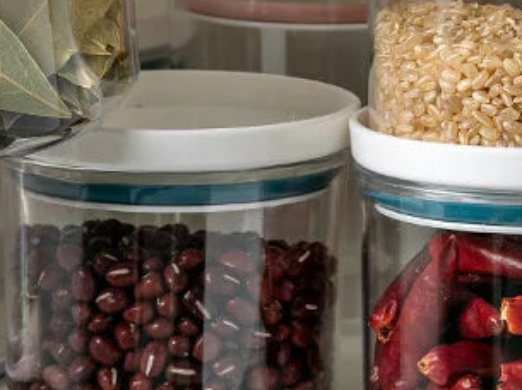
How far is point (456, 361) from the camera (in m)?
0.971
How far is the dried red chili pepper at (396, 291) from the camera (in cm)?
99.0
